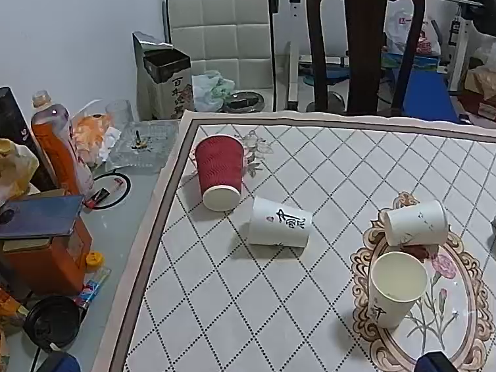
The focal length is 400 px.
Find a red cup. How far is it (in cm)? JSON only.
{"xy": [221, 156], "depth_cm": 66.7}
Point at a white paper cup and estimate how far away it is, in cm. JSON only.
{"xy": [283, 224], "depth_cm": 58.0}
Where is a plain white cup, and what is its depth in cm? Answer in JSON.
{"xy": [396, 275], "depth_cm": 48.0}
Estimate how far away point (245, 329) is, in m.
0.535
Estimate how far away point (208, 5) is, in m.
1.355
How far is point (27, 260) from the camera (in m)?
0.521
